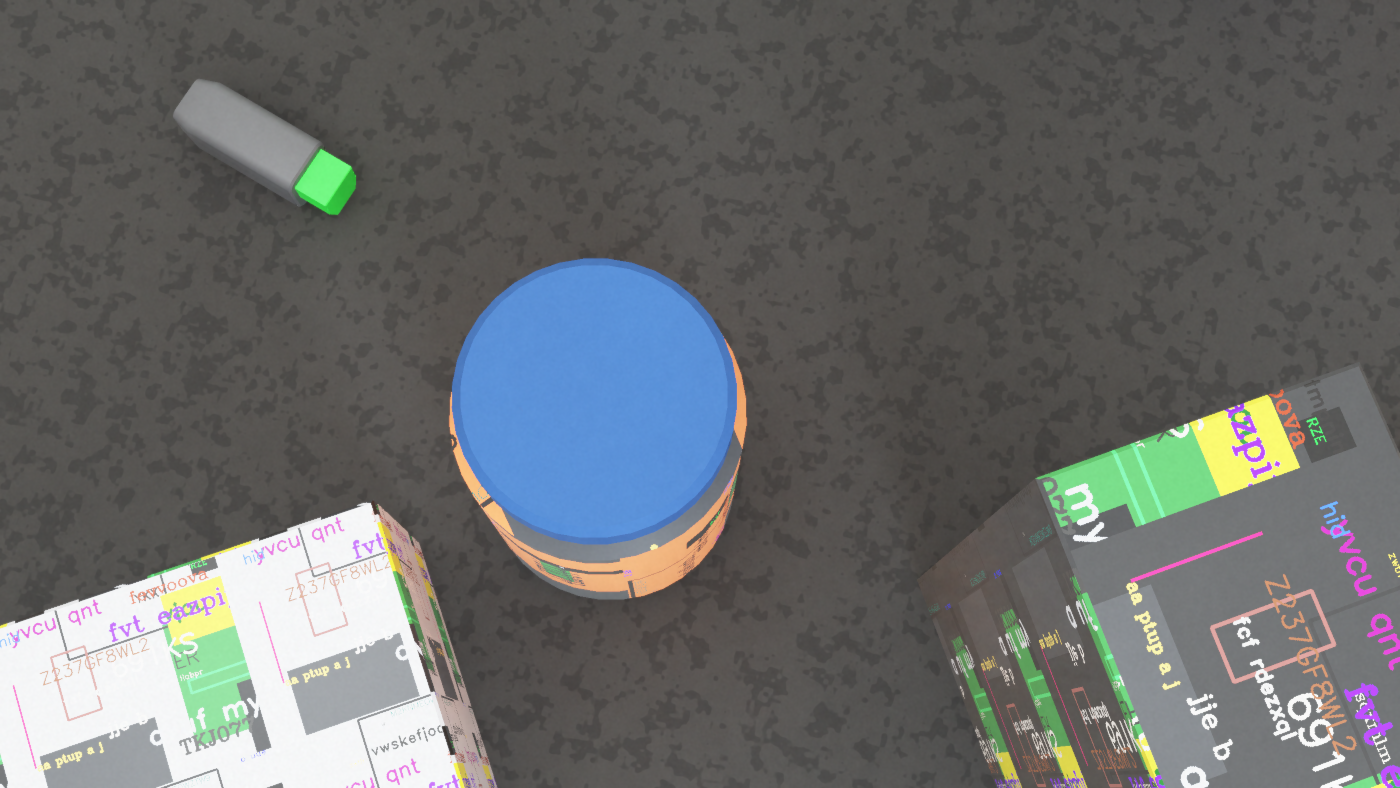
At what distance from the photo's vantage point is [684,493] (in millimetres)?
386

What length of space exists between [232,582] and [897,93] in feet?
0.750

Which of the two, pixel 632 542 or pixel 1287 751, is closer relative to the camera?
pixel 1287 751

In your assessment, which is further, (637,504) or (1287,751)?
(637,504)

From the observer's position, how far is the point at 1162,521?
0.330 metres

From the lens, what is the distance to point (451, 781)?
1.340 feet

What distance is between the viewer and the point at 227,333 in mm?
508

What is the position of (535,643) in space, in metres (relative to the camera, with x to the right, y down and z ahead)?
(-0.043, 0.065, 0.492)

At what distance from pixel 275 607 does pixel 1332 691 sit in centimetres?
22.2

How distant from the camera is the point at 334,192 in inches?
19.69

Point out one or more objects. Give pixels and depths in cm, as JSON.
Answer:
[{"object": "plug", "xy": [264, 147], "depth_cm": 50.0}]

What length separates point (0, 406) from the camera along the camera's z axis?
0.503 m

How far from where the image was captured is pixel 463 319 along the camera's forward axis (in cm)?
51.0

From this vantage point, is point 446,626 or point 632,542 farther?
point 446,626

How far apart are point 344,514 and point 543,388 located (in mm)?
62

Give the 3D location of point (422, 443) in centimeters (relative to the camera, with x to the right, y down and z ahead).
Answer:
(-7.4, 1.3, 50.2)

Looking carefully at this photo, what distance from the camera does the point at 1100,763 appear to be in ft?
1.177

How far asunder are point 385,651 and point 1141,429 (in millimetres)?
214
